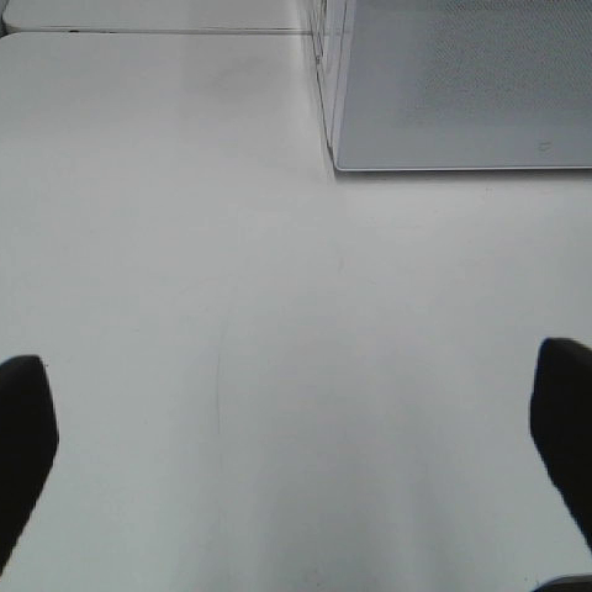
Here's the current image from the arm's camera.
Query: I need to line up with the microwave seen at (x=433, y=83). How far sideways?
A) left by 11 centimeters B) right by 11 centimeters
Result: B)
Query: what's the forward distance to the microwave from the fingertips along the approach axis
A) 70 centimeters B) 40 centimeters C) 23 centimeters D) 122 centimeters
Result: B)
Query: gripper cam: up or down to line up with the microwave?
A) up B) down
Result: A)
